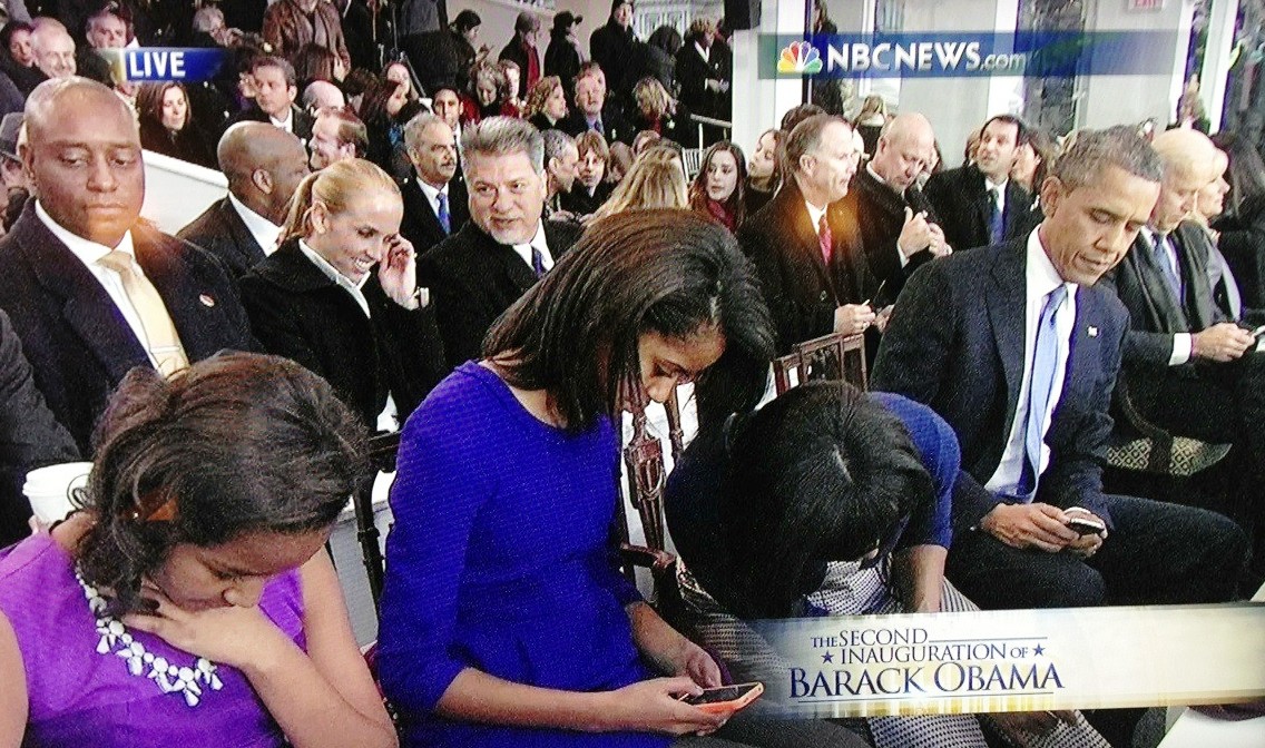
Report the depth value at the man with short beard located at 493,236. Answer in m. 1.91
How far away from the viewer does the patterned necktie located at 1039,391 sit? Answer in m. 2.03
